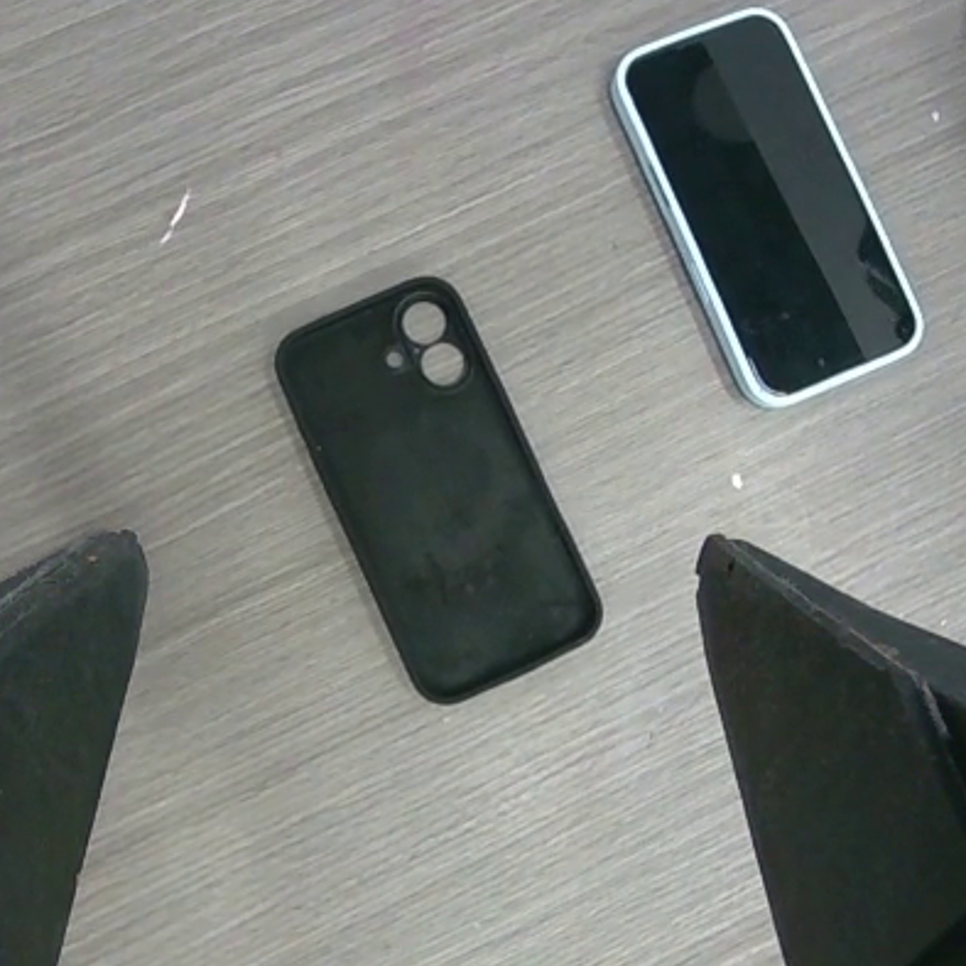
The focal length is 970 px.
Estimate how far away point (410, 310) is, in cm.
37.2
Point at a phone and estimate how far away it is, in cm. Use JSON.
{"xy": [778, 239], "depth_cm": 36.9}
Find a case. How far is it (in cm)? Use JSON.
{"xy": [430, 474], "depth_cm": 36.4}
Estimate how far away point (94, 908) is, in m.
0.345
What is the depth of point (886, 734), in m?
0.090
